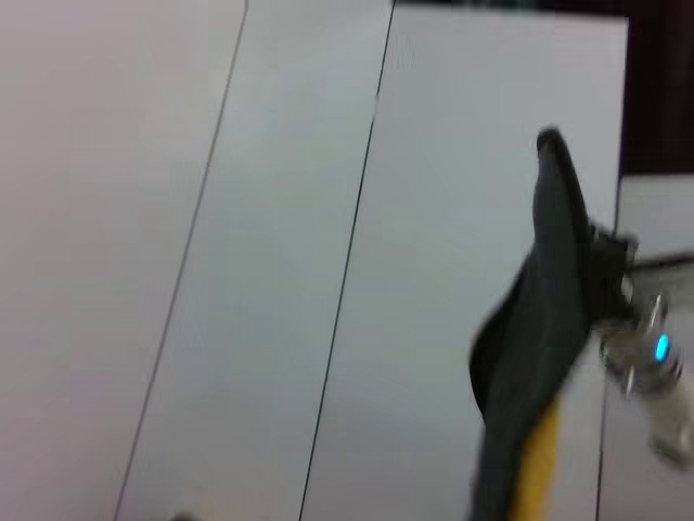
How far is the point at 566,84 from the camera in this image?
1038mm

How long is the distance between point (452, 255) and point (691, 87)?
8.578 feet

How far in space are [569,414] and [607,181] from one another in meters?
0.345

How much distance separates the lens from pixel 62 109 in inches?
20.29

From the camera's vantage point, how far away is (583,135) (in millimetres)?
1009

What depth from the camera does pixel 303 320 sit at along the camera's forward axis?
0.894 m

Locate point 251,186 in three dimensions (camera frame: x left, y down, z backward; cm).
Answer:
(10.2, -8.9, -75.8)

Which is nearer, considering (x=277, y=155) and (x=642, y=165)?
(x=277, y=155)

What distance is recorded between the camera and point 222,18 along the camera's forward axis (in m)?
0.685

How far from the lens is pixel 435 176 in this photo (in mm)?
1022

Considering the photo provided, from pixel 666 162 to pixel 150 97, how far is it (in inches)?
122.83

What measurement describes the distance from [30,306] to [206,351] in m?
0.230

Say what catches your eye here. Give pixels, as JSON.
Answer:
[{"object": "yellow strip", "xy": [540, 467]}]

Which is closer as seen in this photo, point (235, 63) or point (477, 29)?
point (235, 63)

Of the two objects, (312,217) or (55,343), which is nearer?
(55,343)

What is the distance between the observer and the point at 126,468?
1.976 ft

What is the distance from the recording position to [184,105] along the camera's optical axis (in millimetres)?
642

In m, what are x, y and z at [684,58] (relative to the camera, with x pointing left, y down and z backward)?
(-1.547, -0.922, -2.990)
